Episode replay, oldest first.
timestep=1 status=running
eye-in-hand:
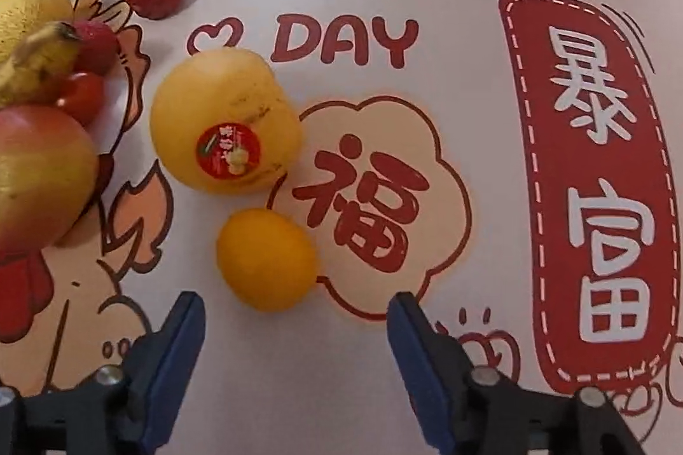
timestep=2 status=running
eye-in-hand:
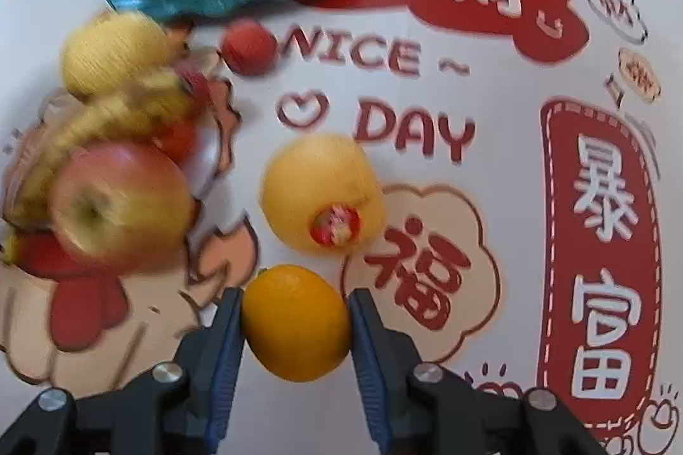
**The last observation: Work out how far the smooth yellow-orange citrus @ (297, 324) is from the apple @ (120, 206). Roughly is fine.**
9 cm

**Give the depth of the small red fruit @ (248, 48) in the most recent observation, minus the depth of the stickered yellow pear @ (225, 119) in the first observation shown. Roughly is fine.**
10 cm

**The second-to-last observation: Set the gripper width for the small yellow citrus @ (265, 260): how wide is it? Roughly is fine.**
4 cm

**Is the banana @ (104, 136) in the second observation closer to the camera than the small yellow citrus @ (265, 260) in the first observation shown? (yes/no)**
no

